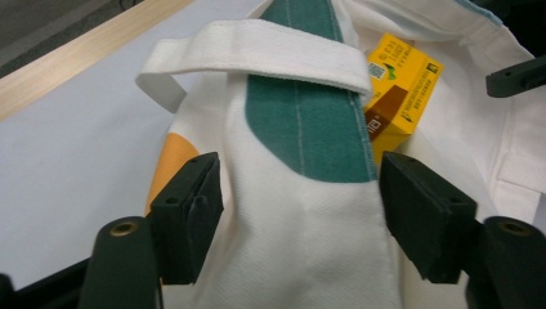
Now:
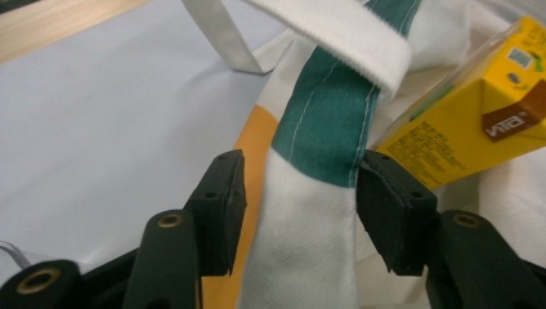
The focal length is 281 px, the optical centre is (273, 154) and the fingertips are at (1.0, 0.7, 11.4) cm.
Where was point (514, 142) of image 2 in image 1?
[383, 139]
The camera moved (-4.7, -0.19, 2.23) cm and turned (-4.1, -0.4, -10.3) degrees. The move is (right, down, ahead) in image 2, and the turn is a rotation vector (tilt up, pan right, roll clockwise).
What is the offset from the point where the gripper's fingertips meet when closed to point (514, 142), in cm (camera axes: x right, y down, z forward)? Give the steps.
Match in image 1: (383, 139)
Lens distortion: small
Corrected for the turn = (383, 139) rotated by (4.1, 0.4, 10.3) degrees = (388, 139)
Shift in x = 388 - 514 = -126 px
Pixels from centre = 388 - 273 = 115 px
Depth = (focal length * move right - pixels from centre * move ahead) / shift = (281 * (-4.7) - 115 * 2.23) / (-126) = (-1320.7 - 256.45) / (-126) = -1577.15 / (-126) = 12.5 cm
Right of the camera: about 10.9 cm
Down from the camera: about -0.6 cm
Offset = (right, down, depth) - fingertips = (10.9, -0.6, 12.5) - (1.0, 0.7, 11.4) = (9.9, -1.3, 1.1) cm
Between the fingers? no
